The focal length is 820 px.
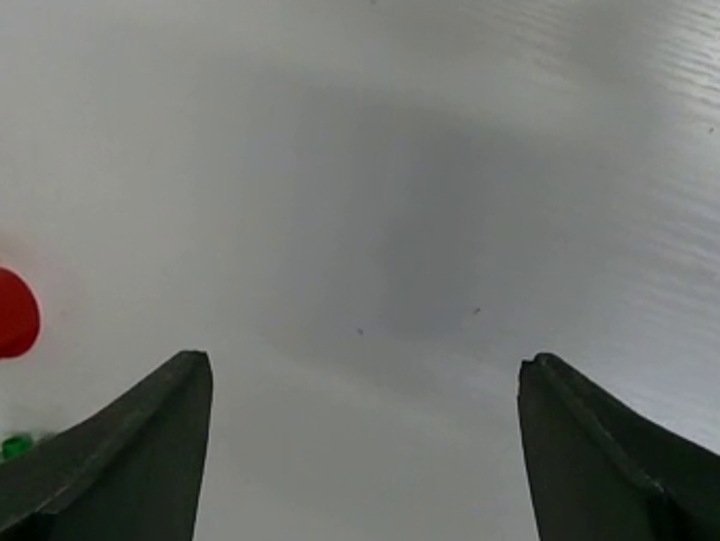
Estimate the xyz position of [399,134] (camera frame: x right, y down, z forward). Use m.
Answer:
(0.013, -0.043, 0.257)

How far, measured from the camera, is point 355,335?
28.0 cm

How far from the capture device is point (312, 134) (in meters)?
0.265

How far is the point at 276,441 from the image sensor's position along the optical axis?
11.86 inches

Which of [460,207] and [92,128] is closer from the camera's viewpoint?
[460,207]

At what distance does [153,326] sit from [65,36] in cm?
10.6

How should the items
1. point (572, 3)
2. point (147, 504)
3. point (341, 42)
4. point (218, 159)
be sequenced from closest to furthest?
point (147, 504), point (572, 3), point (341, 42), point (218, 159)

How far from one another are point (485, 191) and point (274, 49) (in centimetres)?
8.1

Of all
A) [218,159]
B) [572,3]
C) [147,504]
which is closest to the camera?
[147,504]

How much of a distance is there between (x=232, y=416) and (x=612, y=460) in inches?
8.88

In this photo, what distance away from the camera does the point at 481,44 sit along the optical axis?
242 mm

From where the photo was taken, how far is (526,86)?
24.2 centimetres

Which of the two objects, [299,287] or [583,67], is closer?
[583,67]

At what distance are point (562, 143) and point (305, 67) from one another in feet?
0.275

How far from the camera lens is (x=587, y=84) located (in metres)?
0.237

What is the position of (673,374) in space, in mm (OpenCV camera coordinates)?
(97, 32, 252)

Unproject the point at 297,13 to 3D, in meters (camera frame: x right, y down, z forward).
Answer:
(-0.020, -0.081, 0.256)

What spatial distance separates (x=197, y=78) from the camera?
27.2 cm

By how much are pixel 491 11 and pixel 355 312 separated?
10.6 cm

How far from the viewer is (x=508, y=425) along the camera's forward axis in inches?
10.74

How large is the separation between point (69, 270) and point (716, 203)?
224mm

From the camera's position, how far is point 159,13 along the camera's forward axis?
0.269 meters

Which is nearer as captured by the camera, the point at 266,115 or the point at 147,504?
the point at 147,504
